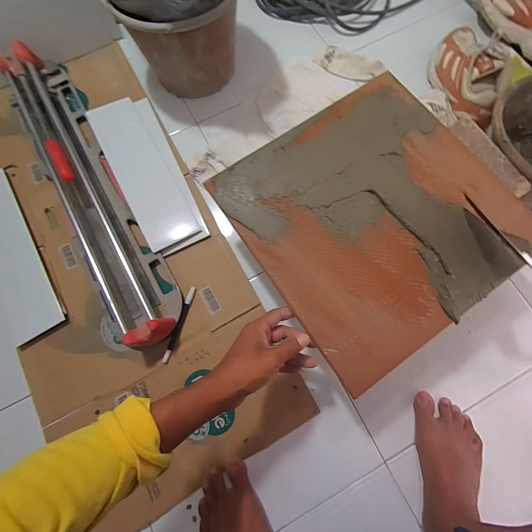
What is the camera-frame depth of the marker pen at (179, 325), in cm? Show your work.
Opposite edges: (193, 286), (165, 364)
Physical size parallel to the image plane: about 16.1 cm
Size in the image = sqrt((193 - 165)^2 + (364 - 286)^2) = 83 px
Focal length: about 280 px
Depth = focal length * physical size / size in the image = 280 * 16.1 / 83 = 54.3 cm
